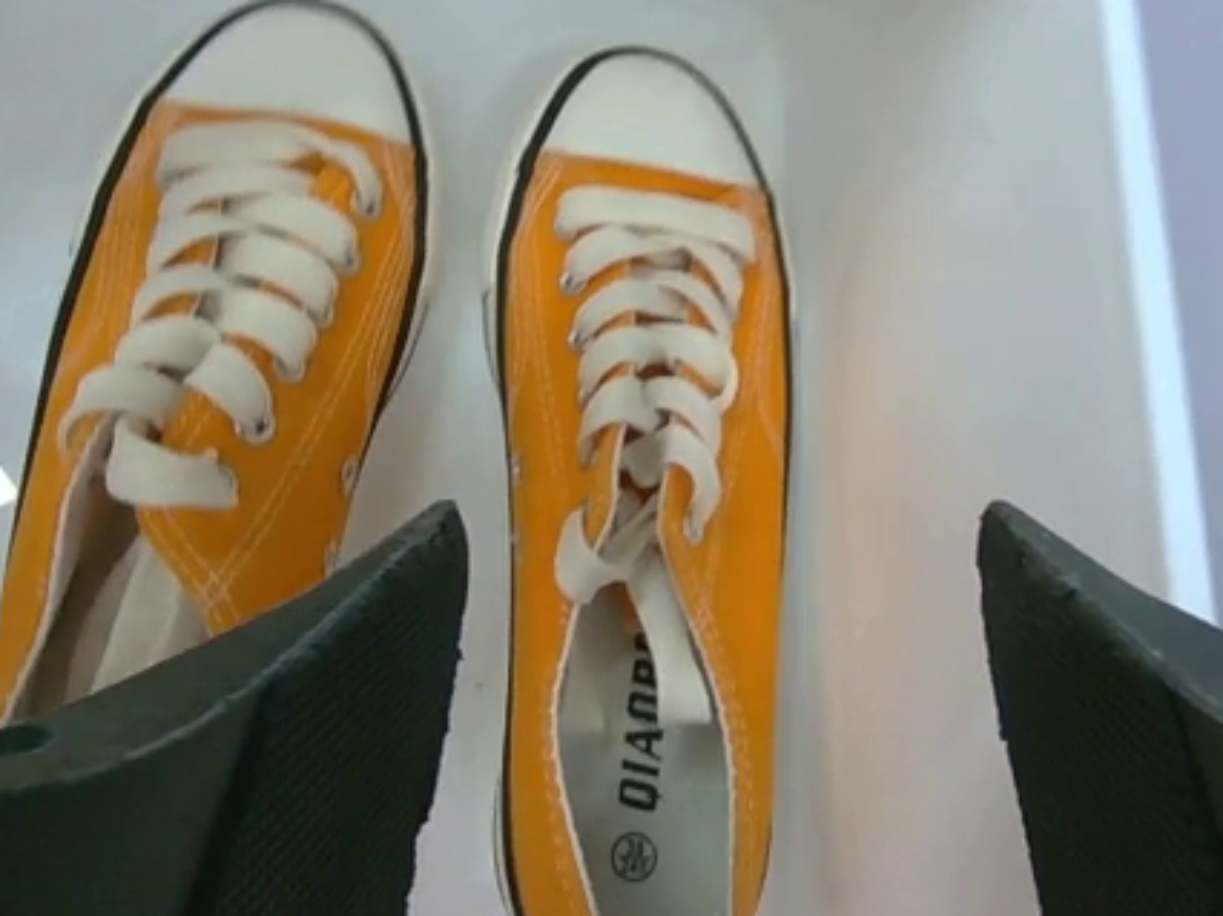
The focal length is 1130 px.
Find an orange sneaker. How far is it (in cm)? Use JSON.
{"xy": [251, 285], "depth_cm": 25.3}
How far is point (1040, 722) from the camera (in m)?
0.120
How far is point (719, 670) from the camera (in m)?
0.252
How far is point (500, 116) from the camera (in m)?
0.351
